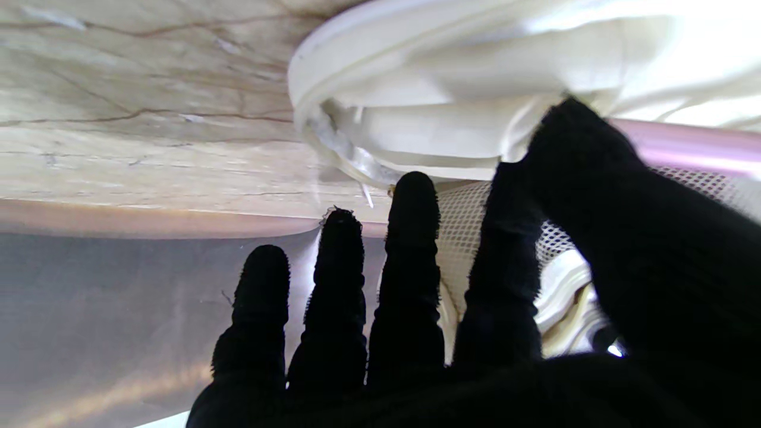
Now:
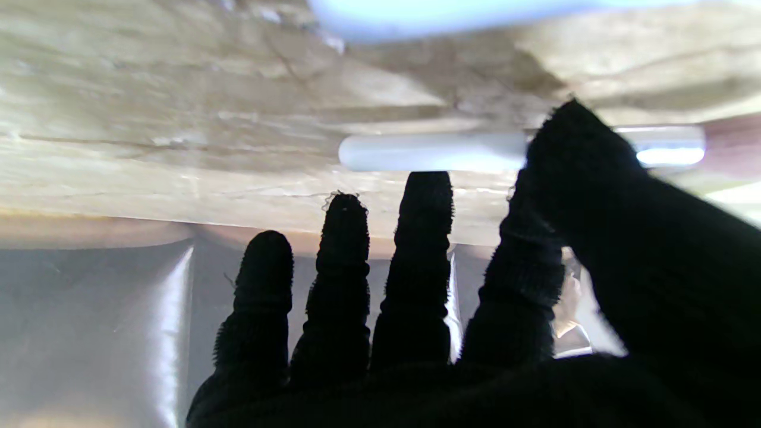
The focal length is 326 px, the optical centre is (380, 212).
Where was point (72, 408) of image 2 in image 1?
out of view
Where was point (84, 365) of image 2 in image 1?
out of view
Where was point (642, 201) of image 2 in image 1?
on the gripper
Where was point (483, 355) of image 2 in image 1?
on the gripper
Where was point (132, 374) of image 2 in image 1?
out of view
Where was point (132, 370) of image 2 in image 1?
out of view
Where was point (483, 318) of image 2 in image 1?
on the gripper
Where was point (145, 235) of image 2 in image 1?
out of view
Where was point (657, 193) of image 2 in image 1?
on the gripper
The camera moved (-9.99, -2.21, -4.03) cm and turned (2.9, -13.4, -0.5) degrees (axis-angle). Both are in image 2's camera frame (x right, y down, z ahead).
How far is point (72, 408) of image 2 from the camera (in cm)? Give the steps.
In image 1: out of view, so can't triangulate
Depth ≈ 28.3 cm
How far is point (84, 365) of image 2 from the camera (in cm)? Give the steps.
In image 1: out of view, so can't triangulate
Depth ≈ 29.6 cm
